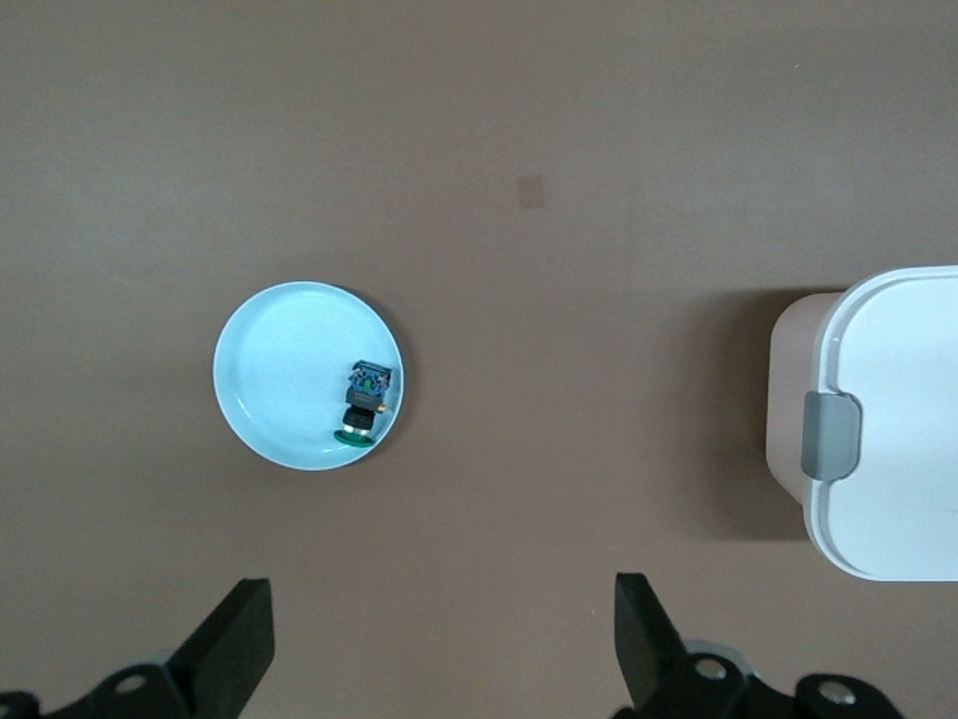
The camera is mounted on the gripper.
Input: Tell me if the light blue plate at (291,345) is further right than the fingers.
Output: No.
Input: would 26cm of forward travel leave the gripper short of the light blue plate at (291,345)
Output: Yes.
